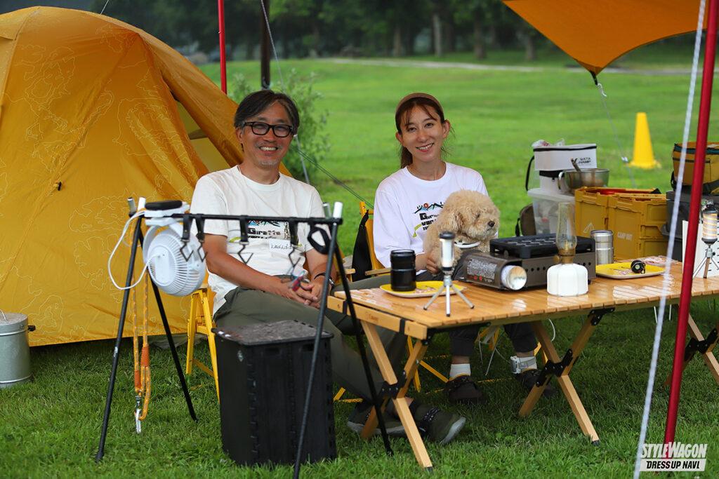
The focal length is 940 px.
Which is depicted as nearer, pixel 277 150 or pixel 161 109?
pixel 277 150

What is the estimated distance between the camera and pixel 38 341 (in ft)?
15.2

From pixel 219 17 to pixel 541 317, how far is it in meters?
3.45

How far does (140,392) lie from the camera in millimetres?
3471

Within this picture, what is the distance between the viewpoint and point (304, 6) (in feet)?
103

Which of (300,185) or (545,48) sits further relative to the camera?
(545,48)

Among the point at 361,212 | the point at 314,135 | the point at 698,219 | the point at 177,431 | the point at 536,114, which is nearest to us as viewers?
the point at 698,219

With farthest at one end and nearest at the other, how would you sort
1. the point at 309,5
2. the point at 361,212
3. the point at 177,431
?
the point at 309,5, the point at 361,212, the point at 177,431

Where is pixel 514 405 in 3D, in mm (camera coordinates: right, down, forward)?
(653, 702, 3986)

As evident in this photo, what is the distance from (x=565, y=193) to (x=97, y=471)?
386 cm

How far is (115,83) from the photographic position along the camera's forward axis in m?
4.95

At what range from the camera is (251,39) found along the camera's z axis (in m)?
27.4

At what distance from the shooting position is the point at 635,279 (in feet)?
11.7

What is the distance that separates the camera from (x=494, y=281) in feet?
11.0

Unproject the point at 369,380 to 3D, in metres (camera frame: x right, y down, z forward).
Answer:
(0.04, 0.49, 3.29)

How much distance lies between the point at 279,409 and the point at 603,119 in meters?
16.1

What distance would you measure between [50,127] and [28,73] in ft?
1.04

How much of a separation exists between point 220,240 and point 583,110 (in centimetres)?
1691

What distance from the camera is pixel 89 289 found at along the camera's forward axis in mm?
4746

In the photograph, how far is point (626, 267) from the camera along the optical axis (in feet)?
12.2

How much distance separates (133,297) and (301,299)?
26.5 inches

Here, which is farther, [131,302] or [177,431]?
[131,302]

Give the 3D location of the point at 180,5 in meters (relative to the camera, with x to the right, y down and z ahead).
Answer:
(-2.01, -2.62, 10.57)
